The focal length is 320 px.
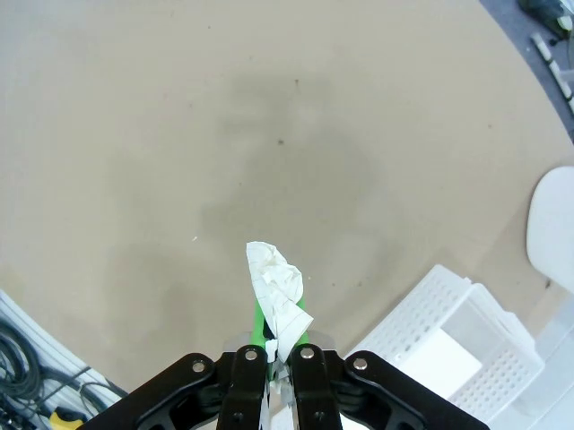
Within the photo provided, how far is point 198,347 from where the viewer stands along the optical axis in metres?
0.319

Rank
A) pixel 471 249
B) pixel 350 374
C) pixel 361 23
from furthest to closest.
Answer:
pixel 471 249 → pixel 361 23 → pixel 350 374

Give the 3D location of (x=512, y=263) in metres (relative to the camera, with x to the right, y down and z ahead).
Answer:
(0.265, 0.048, 0.316)

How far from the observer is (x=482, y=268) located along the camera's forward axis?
1.030 ft

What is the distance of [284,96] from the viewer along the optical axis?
0.839ft

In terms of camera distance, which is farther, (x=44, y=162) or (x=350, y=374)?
(x=44, y=162)

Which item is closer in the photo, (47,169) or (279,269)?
(279,269)

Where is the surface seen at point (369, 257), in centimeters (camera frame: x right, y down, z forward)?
(7.9, 3.2, 30.1)

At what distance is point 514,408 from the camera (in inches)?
38.39

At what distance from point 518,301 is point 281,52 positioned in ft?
1.296

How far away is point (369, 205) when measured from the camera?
28.7cm

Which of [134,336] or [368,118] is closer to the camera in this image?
[368,118]

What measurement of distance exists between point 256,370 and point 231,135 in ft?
0.692

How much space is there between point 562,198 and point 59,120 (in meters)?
0.503

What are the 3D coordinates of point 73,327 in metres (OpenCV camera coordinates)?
(-0.246, 0.120, 0.307)

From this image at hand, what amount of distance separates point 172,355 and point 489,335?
383mm

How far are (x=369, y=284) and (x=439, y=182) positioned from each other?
0.393 feet

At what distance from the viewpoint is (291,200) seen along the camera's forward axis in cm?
28.1

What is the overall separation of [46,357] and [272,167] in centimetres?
60.0

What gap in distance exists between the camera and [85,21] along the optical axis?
0.220 metres

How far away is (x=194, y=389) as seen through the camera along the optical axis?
0.276 ft

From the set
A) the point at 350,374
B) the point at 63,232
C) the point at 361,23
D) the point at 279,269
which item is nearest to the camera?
the point at 350,374

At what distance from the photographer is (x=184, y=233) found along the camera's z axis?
283 mm
